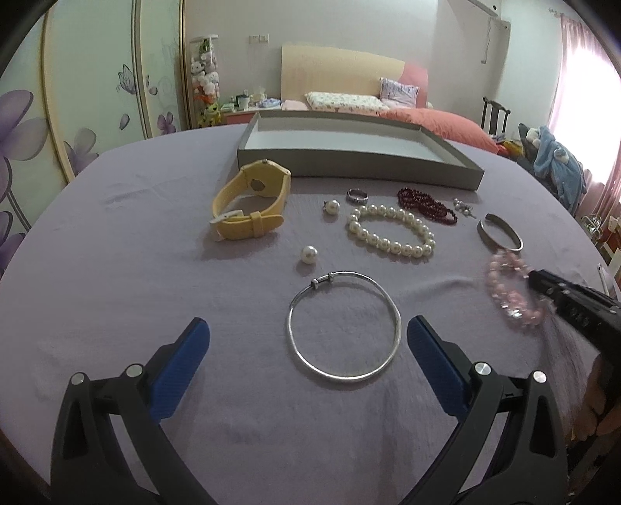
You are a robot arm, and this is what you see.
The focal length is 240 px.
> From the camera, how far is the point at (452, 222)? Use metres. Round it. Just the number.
0.22
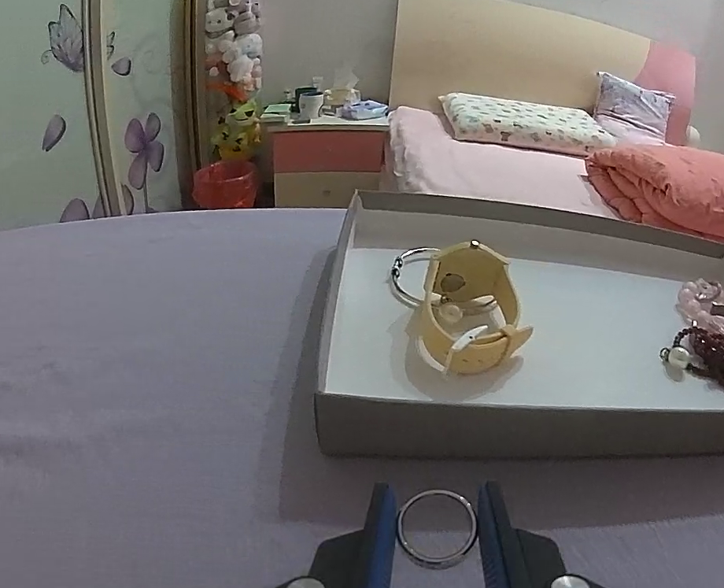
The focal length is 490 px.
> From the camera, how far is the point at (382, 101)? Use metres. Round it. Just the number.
2.07
